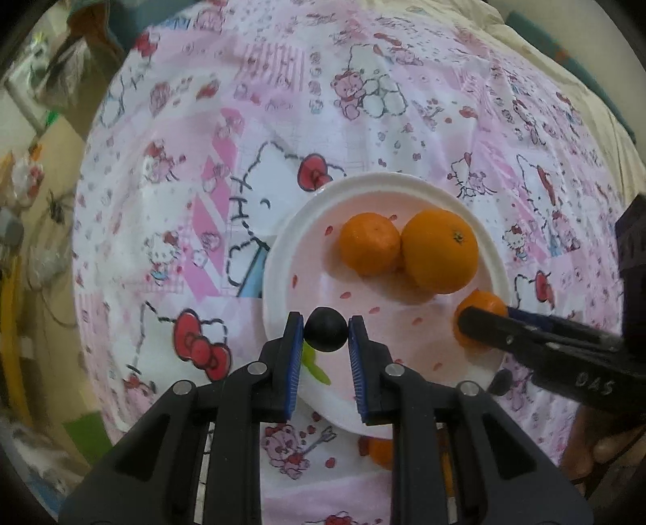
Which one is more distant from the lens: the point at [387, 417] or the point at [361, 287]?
the point at [361, 287]

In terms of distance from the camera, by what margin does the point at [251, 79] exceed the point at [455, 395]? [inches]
about 5.6 inches

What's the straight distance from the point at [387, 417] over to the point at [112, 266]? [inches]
about 8.4 inches

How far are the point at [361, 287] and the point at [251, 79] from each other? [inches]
about 9.5 inches

